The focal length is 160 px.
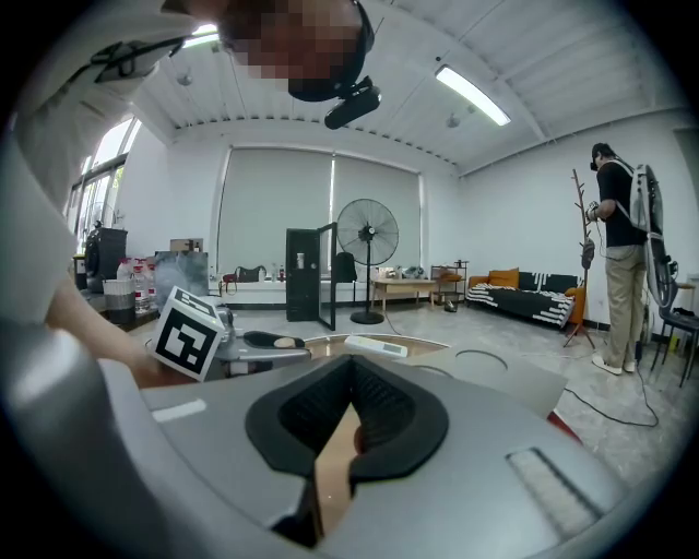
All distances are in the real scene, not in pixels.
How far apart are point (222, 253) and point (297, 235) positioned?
4.458 ft

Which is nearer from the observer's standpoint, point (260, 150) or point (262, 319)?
point (262, 319)

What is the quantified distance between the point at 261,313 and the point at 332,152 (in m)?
2.710

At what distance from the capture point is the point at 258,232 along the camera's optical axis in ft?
7.229

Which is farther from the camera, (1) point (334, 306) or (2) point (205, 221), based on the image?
(2) point (205, 221)

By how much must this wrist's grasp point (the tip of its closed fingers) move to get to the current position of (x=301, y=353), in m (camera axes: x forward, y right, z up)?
(0.100, -0.061, -0.053)

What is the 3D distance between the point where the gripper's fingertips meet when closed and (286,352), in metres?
0.123

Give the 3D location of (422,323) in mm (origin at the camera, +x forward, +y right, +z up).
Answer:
(1800, 823, -562)

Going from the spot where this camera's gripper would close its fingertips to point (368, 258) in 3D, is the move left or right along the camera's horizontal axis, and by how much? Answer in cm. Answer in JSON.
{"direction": "right", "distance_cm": 20.0}

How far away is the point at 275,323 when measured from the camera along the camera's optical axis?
1.687 metres

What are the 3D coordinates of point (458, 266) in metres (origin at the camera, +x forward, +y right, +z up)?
(2.662, 1.914, 0.158)

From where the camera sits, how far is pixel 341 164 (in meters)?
2.453

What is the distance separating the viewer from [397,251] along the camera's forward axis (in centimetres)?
285.5

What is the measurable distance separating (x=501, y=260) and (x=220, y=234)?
4.599m

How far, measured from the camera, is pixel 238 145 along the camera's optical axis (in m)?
1.896

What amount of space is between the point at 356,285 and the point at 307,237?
106.0 centimetres

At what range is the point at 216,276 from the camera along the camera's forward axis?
78.03 inches

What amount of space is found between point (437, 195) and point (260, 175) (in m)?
3.138

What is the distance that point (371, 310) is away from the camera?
7.619 ft

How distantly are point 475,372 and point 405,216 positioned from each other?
3.060 metres

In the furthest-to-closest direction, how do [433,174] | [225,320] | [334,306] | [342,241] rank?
[433,174]
[342,241]
[334,306]
[225,320]

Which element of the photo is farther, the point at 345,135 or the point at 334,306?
the point at 345,135

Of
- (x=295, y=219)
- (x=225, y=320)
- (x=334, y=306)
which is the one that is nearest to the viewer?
(x=225, y=320)

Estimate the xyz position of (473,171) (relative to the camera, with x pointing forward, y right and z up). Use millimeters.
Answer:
(2606, 2515, 2149)

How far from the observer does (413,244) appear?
9.646ft

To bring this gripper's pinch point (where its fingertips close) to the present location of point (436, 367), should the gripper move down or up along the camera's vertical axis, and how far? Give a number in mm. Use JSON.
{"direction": "down", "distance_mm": 77}

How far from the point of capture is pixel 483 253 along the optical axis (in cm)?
261.8
